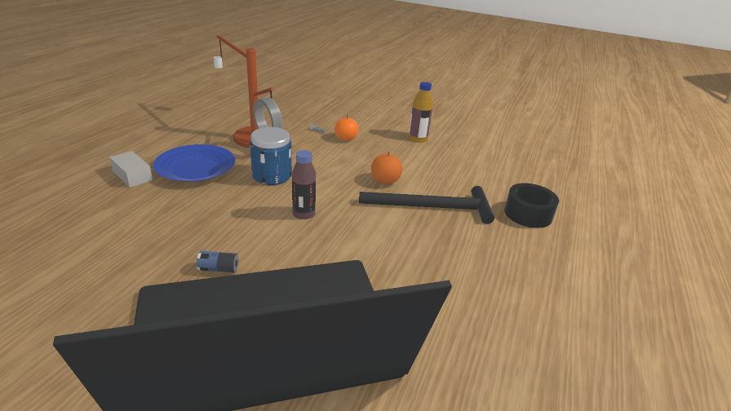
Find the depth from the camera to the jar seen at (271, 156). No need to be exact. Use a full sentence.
The jar seen at (271, 156) is at a depth of 1010 millimeters.

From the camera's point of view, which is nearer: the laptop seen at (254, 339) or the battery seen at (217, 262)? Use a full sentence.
Between the laptop seen at (254, 339) and the battery seen at (217, 262), the one closer to the camera is the laptop.

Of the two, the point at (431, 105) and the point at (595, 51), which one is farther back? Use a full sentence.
Measured from the camera, the farther of the point at (431, 105) and the point at (595, 51) is the point at (595, 51).

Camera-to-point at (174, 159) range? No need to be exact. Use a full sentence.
The depth of the point at (174, 159) is 1101 millimeters.

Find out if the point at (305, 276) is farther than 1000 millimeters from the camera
nope

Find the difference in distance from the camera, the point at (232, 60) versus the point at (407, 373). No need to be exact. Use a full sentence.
The depth of the point at (232, 60) exceeds that of the point at (407, 373) by 1129 millimeters.

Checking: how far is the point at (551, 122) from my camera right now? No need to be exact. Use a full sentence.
The depth of the point at (551, 122) is 1485 millimeters.

